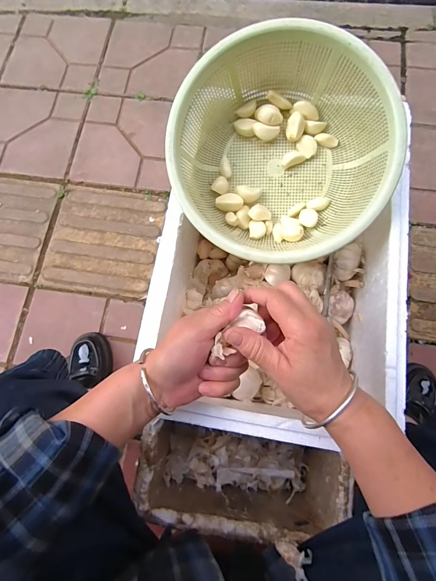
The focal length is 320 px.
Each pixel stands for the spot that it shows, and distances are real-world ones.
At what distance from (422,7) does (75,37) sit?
1083 millimetres

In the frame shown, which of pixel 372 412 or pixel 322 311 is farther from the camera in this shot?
pixel 322 311

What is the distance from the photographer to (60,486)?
0.245 metres

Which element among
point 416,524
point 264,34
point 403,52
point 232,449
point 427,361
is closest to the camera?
point 416,524

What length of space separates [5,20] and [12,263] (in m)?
0.812

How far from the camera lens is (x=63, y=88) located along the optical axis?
0.957 metres

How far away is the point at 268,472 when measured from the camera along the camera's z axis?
1.866 feet

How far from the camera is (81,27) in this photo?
3.312ft

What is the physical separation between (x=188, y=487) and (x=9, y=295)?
63.1 centimetres

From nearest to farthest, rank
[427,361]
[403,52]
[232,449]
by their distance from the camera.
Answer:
[232,449] < [427,361] < [403,52]

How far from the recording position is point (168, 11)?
102.8cm

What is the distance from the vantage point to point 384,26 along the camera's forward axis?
0.984 meters

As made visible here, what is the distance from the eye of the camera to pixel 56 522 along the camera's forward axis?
249mm

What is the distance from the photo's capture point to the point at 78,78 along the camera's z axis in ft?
3.141

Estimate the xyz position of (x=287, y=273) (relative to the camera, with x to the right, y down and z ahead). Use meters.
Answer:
(0.097, -0.024, 0.447)

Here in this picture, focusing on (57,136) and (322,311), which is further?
(57,136)

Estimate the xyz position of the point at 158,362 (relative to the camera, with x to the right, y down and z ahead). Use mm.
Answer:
(-51, 61, 272)

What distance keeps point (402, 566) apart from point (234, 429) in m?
0.166

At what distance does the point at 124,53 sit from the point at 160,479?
114.7 cm

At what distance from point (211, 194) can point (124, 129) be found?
638mm

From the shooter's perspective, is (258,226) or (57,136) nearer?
(258,226)

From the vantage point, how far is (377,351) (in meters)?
0.360

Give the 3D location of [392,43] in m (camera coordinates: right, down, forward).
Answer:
(0.523, -0.738, 0.960)
